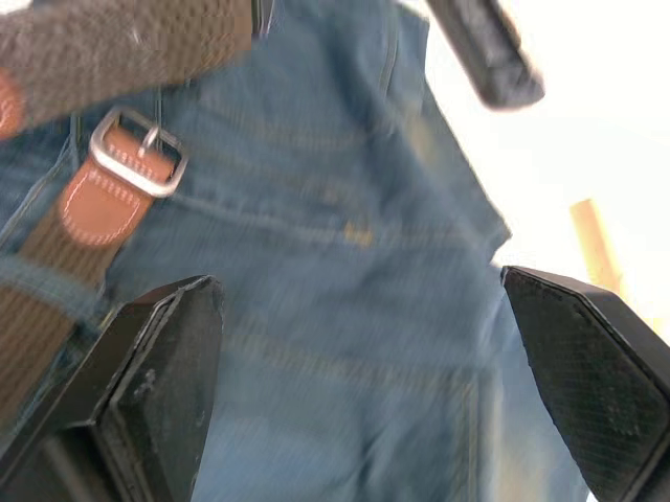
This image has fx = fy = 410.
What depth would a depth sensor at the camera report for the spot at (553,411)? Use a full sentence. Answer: The spot at (553,411) appears at a camera distance of 8.1 cm.
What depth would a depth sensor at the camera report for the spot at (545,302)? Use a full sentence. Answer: The spot at (545,302) appears at a camera distance of 8.3 cm.
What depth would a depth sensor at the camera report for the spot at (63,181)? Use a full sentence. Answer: The spot at (63,181) appears at a camera distance of 17.8 cm.
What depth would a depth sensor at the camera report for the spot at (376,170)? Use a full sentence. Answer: The spot at (376,170) appears at a camera distance of 28.5 cm.
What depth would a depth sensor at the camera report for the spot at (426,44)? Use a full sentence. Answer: The spot at (426,44) appears at a camera distance of 39.4 cm.
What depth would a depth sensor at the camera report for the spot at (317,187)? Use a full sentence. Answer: The spot at (317,187) appears at a camera distance of 26.6 cm.
